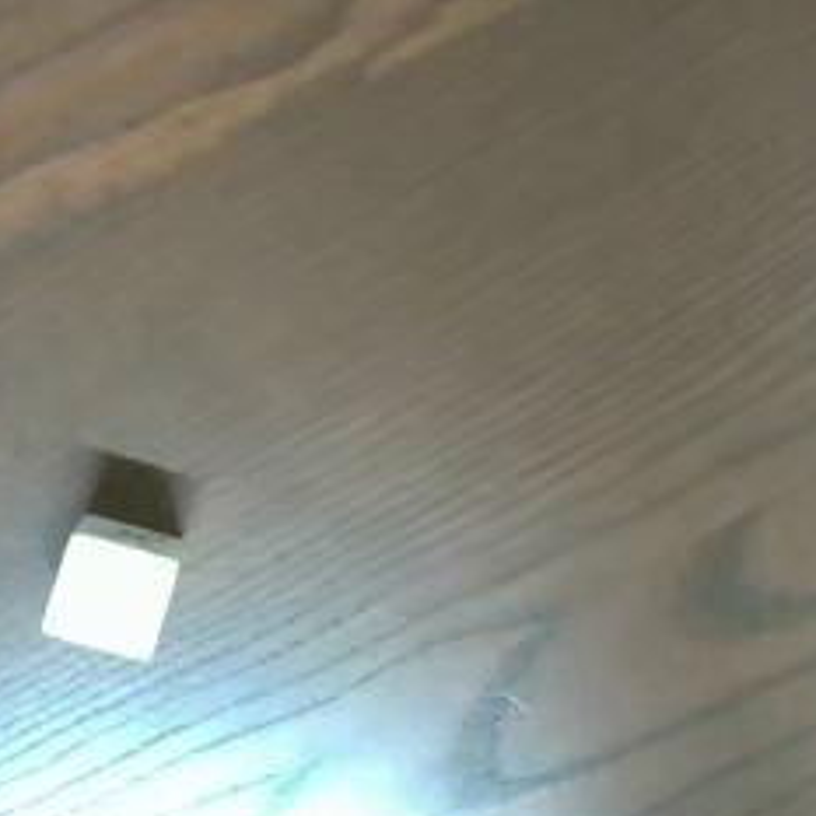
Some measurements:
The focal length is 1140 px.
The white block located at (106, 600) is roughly 3.0 cm across.
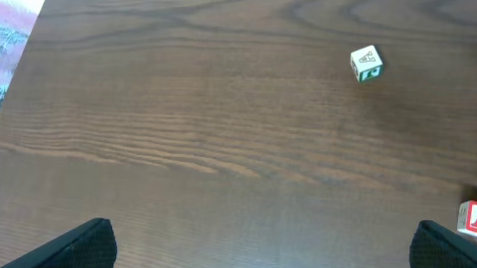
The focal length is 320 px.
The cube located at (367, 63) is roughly 3.4 cm across.
